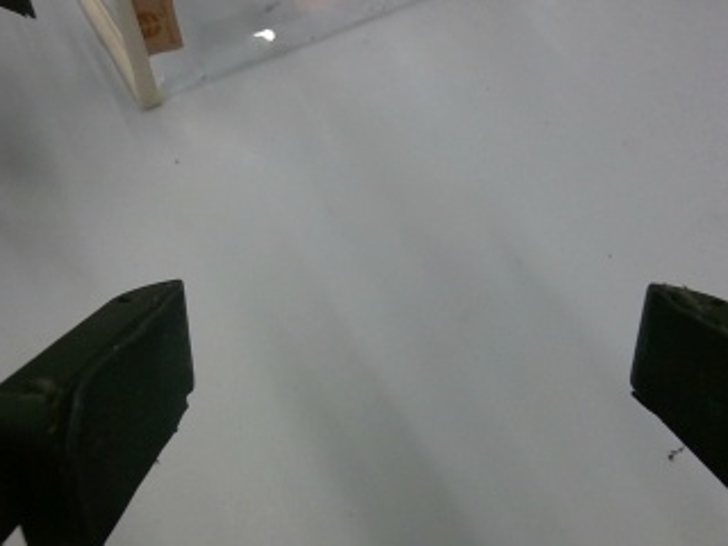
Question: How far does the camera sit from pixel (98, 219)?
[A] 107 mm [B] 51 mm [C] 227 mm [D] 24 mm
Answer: C

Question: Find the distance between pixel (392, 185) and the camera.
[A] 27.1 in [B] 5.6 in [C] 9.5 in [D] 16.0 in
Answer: C

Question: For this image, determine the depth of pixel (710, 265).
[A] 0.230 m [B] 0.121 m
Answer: A

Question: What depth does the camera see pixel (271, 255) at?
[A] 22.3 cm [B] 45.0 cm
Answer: A

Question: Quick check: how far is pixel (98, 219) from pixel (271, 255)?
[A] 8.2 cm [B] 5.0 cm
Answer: A

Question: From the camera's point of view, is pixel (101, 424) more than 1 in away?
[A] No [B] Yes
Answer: B

